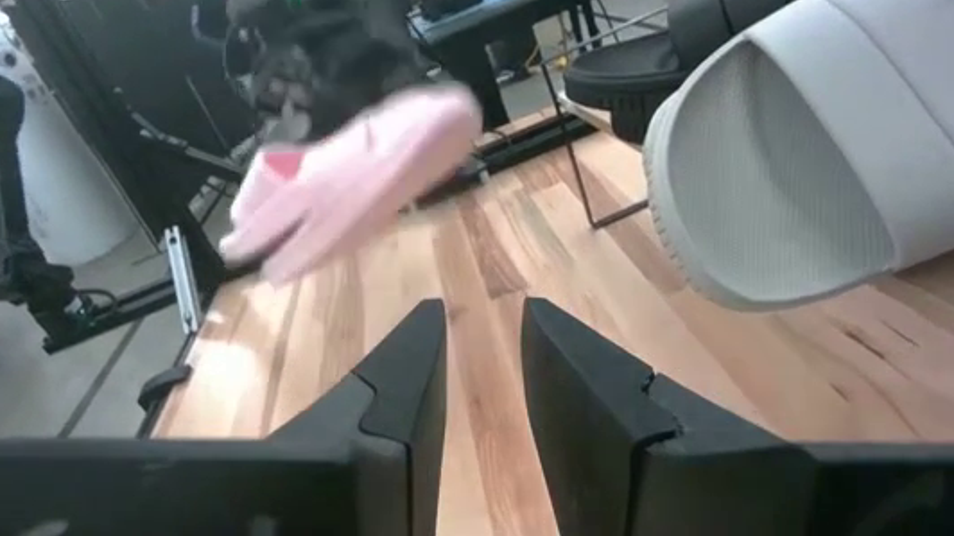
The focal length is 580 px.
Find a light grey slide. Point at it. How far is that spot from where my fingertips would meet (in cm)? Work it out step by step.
Where the fingertips would meet: pixel (484, 319), depth: about 10.9 cm
Light grey slide: pixel (823, 151), depth: about 19.7 cm
Ahead = object depth - fingertip depth = 19.7 - 10.9 = 8.8 cm
Right of the fingertips: about 12.5 cm
Down from the fingertips: about -4.2 cm
Total distance = sqrt(ahead^2 + right^2 + down^2) = sqrt(8.8^2 + 12.5^2 + (-4.2)^2) = 15.9 cm
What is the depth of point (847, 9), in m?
0.183
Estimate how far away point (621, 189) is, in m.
0.636
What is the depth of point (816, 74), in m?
0.181
